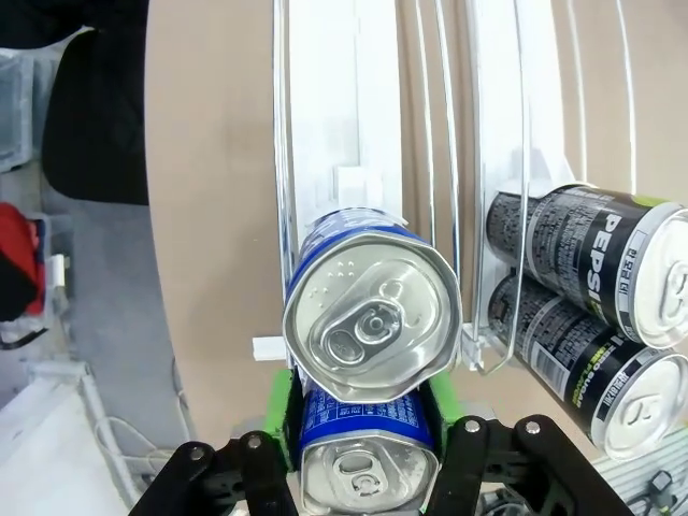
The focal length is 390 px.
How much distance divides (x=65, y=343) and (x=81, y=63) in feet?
3.41

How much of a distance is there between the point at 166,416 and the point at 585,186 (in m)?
1.48

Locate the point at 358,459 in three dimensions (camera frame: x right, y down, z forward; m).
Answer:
(0.002, 0.053, 0.105)

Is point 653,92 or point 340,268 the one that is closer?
point 340,268

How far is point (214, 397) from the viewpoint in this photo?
27.0 centimetres

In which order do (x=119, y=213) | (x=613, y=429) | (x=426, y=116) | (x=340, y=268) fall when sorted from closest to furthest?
(x=340, y=268) → (x=613, y=429) → (x=426, y=116) → (x=119, y=213)

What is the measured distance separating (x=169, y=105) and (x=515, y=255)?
0.23 m

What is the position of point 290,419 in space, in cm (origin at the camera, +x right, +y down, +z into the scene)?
(-2.0, 4.6, 12.0)

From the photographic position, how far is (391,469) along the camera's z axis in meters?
0.10

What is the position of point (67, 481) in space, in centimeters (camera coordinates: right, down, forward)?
(-103.2, 73.8, 100.0)

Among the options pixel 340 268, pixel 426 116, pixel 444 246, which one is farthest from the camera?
pixel 444 246

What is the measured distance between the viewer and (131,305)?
1157mm

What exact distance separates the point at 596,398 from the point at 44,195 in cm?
151.3

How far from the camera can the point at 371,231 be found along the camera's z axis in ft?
0.34

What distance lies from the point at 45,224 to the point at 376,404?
1290mm

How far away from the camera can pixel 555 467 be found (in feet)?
0.26

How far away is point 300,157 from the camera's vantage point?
0.22m

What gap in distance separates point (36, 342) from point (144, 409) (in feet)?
1.77

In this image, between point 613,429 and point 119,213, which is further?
point 119,213

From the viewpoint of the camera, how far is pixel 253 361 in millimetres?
263

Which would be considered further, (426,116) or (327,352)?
(426,116)

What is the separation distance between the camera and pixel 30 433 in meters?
0.89

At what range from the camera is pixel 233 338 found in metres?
0.26
